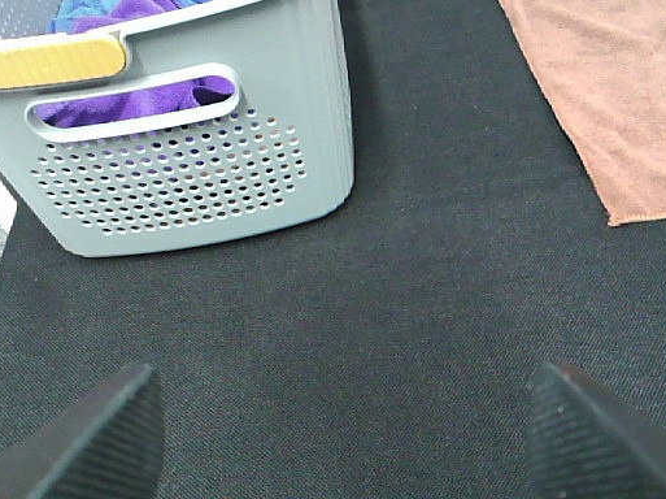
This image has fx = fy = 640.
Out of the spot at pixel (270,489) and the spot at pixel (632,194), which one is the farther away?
The spot at pixel (632,194)
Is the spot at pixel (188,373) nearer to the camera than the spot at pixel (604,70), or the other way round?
The spot at pixel (188,373)
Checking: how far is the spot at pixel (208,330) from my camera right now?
0.429m
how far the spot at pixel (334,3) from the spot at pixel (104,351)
0.267m
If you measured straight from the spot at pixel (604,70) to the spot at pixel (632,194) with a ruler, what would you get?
0.142m
